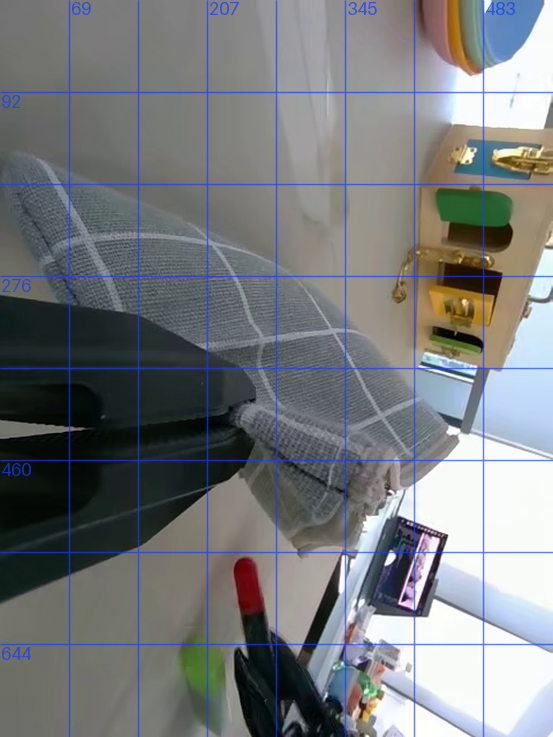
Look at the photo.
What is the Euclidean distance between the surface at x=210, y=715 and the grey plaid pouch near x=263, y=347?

11.7 inches

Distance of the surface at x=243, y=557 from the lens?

12.2 inches

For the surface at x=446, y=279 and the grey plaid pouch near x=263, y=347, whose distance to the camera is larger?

the surface at x=446, y=279

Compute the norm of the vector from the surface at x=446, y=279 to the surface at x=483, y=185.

5.2 inches

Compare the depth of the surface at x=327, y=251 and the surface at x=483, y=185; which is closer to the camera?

the surface at x=327, y=251

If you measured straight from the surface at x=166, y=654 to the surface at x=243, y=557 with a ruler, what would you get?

3.0 inches

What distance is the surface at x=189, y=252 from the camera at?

4.9 inches

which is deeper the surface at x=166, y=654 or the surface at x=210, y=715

the surface at x=210, y=715

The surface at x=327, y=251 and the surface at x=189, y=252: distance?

7.1 inches

